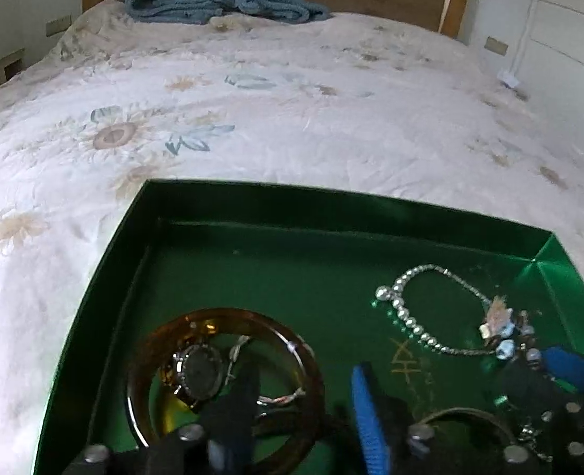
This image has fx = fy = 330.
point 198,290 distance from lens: 16 centimeters
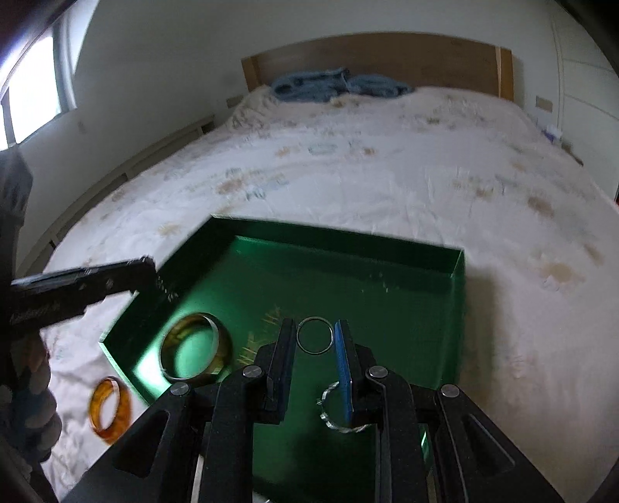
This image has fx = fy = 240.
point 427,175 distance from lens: 34 centimeters
